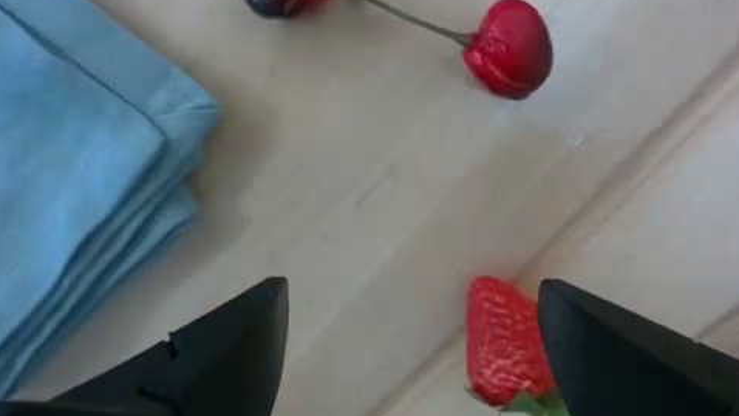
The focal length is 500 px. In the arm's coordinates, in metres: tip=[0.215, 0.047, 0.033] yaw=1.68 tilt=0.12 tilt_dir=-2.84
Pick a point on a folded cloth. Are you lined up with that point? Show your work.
Folded cloth: at (2, 161)
Where the gripper would land: (407, 247)
Offset right in the image: about -0.109 m
Offset up in the image: about 0.027 m
Image right, in the arm's axes = (cos(yaw), sin(yaw)) = (cos(1.68), sin(1.68)) = (-0.109, 0.994)
Image up, in the arm's axes = (-sin(yaw), cos(yaw)) = (-0.994, -0.109)
Move = offset right * image right + offset up * image up = -0.109 * (-0.109, 0.994) + 0.027 * (-0.994, -0.109) = (-0.015, -0.111) m
New position = tip + move = (0.215, 0.047) + (-0.015, -0.111) = (0.200, -0.064) m
Distance to move = sqrt((-0.015)^2 + (-0.111)^2) = 0.112 m
Lined up (within 0.02 m)? 0.112 >= 0.02, so no
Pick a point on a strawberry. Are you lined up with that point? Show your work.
Strawberry: at (501, 339)
Where the gripper would land: (407, 247)
Offset right in the image: about 0.023 m
Offset up in the image: about -0.018 m
Image right, in the arm's axes = (cos(yaw), sin(yaw)) = (cos(1.68), sin(1.68)) = (-0.109, 0.994)
Image up, in the arm's axes = (-sin(yaw), cos(yaw)) = (-0.994, -0.109)
Move = offset right * image right + offset up * image up = 0.023 * (-0.109, 0.994) + (-0.018) * (-0.994, -0.109) = (0.015, 0.025) m
New position = tip + move = (0.215, 0.047) + (0.015, 0.025) = (0.230, 0.072) m
Distance to move = sqrt(0.015^2 + 0.025^2) = 0.029 m
Lined up (within 0.02 m)? 0.029 >= 0.02, so no
